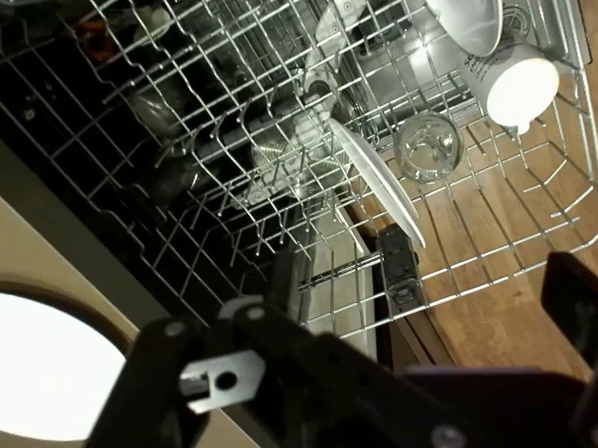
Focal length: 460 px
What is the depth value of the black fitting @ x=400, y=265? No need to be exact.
637 millimetres.
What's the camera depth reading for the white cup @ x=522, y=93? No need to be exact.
480 millimetres.
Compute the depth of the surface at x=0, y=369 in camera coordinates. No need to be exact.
435 millimetres.
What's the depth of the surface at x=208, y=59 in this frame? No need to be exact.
586 millimetres.
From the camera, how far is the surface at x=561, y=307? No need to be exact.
142 millimetres.
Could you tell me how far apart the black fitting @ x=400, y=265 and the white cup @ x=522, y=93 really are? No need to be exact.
275 millimetres.
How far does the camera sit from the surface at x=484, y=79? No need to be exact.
491 millimetres.
